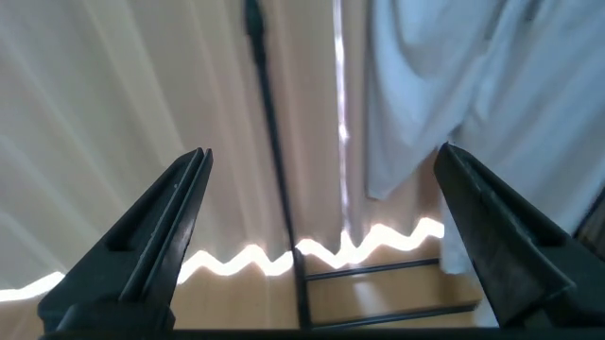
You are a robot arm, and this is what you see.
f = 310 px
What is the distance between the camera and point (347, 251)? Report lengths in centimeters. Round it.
104 cm

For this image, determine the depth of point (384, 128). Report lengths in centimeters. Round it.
71 cm

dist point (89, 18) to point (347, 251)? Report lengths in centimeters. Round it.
92 cm

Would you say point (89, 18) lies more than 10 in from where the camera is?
yes

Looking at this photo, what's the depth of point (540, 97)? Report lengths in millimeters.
413 mm

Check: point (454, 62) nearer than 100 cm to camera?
yes

